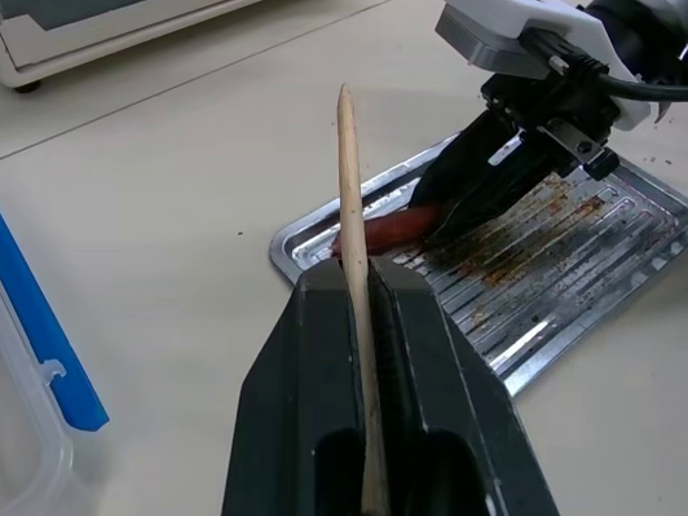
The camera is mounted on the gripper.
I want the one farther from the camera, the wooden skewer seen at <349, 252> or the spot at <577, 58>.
the spot at <577, 58>
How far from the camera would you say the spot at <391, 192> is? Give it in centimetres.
28.7 cm
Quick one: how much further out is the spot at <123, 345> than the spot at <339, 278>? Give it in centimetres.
13.9 cm
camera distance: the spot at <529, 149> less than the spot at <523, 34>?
no
